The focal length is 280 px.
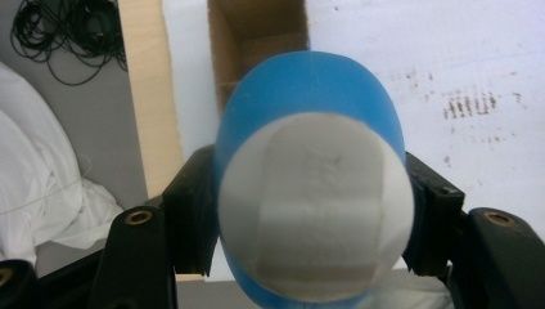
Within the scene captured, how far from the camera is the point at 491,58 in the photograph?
401mm

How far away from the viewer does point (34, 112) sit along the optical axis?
1.21 metres

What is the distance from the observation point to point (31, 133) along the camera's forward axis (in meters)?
1.19

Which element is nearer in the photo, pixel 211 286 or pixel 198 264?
pixel 198 264

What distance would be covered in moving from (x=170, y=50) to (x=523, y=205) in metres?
0.60

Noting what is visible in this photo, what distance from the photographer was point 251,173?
62mm

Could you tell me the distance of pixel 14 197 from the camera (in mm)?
1186

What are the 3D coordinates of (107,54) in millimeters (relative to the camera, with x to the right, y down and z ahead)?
(-707, -427, 1183)

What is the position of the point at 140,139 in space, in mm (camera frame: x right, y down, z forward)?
(-238, -27, 500)

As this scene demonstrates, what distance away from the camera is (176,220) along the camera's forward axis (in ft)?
0.24

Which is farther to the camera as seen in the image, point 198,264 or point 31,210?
point 31,210

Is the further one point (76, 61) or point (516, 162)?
point (76, 61)

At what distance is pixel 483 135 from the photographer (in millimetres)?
410

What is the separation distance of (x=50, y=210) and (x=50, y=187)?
105mm

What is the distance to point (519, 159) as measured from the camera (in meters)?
0.41

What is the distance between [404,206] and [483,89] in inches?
17.89

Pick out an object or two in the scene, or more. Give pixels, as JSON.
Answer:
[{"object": "blue bottle", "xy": [309, 97]}]

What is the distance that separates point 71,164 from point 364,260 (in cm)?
148.4
